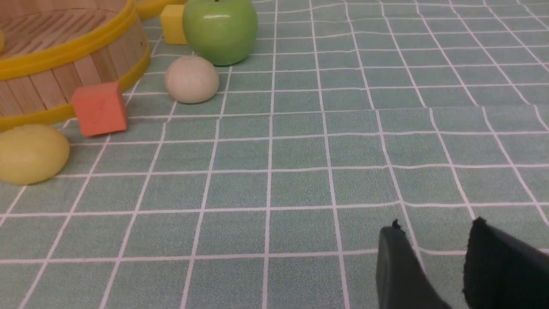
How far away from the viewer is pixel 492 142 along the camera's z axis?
314mm

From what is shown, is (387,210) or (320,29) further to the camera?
(320,29)

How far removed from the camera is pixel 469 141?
0.315 meters

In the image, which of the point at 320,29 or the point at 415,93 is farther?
the point at 320,29

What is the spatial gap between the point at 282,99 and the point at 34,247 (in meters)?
0.240

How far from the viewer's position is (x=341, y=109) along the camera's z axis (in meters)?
0.359

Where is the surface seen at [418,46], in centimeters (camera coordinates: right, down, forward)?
(14.7, -12.6, 42.5)

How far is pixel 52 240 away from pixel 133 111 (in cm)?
15.7

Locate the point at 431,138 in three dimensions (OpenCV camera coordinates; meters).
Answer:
(0.121, -0.019, 0.319)

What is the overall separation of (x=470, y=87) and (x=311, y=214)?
0.705 feet

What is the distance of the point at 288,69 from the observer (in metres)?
0.428

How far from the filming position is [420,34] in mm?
442

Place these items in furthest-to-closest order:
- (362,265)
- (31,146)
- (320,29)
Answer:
(320,29) → (31,146) → (362,265)

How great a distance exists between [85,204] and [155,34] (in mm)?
293

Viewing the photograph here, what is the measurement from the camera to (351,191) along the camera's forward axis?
28.5cm

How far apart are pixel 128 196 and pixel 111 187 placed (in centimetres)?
2.0

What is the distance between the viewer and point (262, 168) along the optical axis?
1.039ft

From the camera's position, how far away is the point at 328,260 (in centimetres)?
24.5

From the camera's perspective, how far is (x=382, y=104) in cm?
35.6

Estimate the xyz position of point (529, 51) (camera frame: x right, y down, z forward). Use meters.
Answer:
(0.266, -0.119, 0.421)

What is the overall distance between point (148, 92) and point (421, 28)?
317 millimetres

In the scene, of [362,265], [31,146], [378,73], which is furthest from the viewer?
[378,73]

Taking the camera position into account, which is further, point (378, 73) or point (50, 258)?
point (378, 73)
